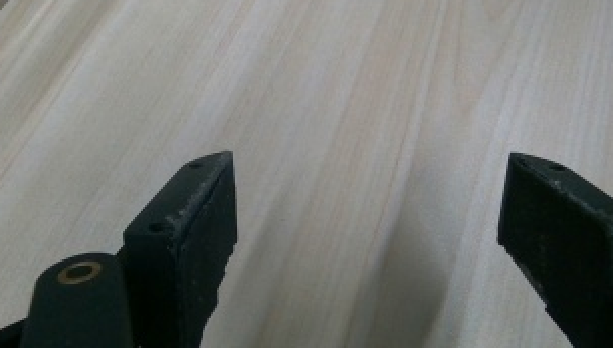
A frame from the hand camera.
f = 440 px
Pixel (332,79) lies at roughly 14.0 cm from the camera.
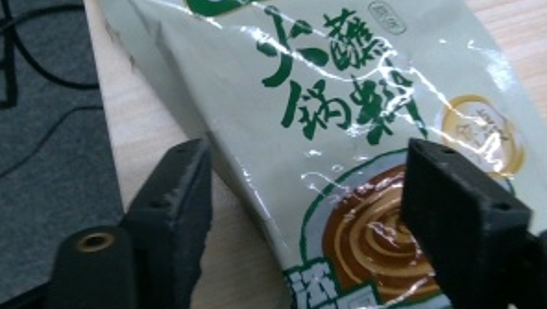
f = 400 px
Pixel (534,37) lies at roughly 15.2 cm from the camera.
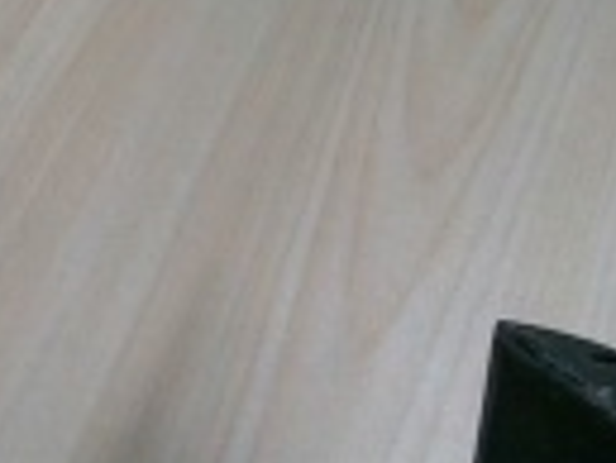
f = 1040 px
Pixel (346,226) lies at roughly 19.2 cm from the camera.
